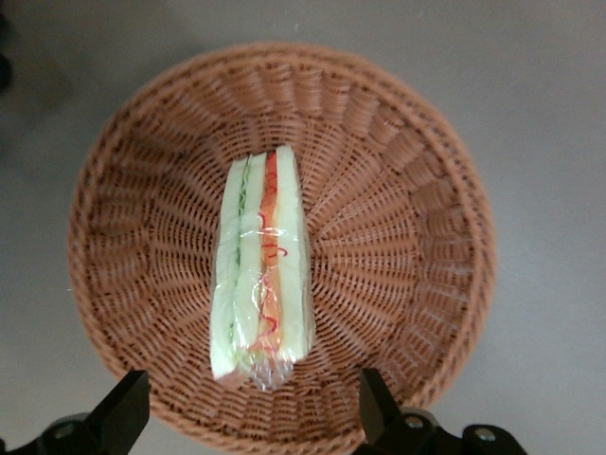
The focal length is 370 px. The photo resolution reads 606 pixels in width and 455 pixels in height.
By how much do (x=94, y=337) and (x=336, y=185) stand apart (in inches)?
8.30

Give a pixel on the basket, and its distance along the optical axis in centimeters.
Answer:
(397, 238), 29.2 centimeters

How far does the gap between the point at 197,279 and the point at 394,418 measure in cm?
22.2

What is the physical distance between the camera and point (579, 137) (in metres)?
0.283

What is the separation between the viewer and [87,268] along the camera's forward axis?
10.26 inches

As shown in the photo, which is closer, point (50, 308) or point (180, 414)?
point (180, 414)

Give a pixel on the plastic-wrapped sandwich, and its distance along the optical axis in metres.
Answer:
[260, 271], 0.234 metres

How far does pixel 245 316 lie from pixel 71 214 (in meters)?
0.143

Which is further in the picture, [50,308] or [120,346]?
[50,308]

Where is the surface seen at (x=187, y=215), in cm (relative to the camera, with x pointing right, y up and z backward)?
(-9.4, 1.3, -29.2)

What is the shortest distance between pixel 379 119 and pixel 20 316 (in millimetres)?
351

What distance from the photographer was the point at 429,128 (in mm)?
244

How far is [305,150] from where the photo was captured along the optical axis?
0.934 feet

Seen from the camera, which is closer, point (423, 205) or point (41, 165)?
point (423, 205)

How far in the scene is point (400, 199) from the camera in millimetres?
286

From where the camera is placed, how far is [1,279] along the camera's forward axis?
323mm

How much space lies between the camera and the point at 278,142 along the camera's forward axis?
0.930 ft

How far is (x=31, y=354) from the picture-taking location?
33.2 centimetres

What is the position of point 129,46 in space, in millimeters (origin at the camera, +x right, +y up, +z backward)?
(-141, 148, -291)
